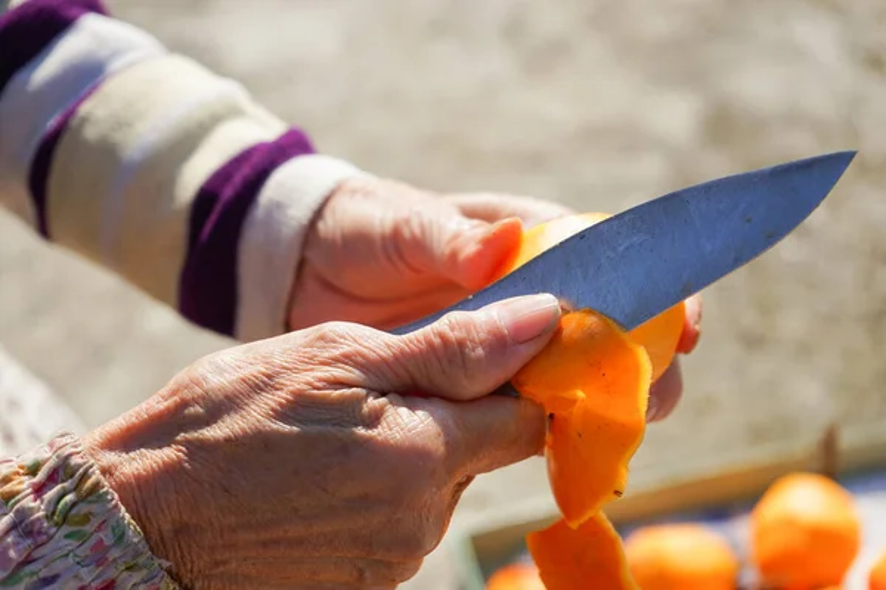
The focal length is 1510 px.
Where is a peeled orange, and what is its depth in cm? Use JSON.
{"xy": [643, 335], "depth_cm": 56.4}
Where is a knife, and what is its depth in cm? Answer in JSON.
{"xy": [668, 244], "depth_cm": 53.2}
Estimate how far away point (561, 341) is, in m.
0.53
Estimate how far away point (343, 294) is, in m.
0.67
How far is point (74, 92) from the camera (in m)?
0.67
